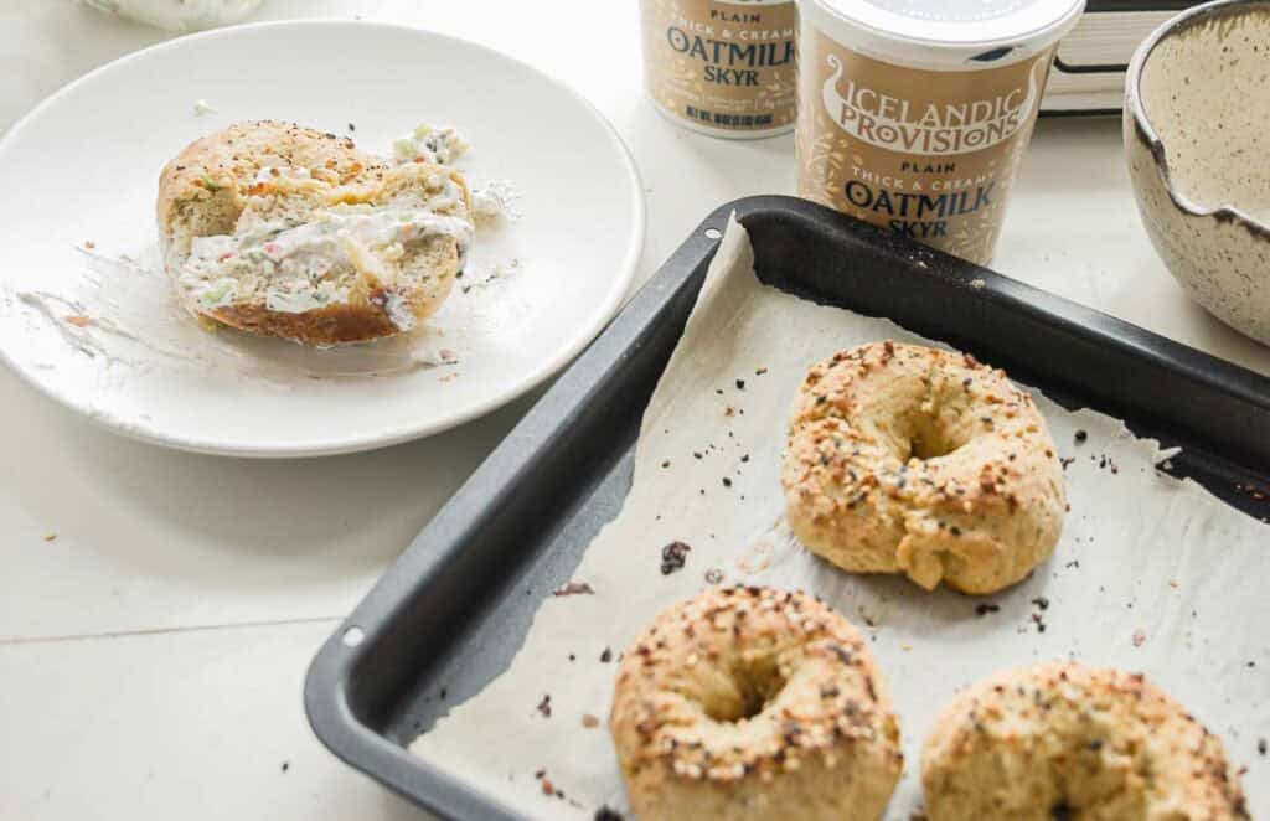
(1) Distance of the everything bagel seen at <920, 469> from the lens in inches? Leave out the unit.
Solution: 22.8
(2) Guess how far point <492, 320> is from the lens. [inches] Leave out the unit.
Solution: 25.7
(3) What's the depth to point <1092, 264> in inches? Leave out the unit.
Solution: 27.7
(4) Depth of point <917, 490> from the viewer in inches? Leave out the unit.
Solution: 22.4
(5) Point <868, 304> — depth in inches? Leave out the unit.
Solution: 25.5
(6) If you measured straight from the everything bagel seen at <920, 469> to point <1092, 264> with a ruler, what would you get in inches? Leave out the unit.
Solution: 6.4
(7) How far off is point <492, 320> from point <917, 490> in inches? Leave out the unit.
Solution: 6.4
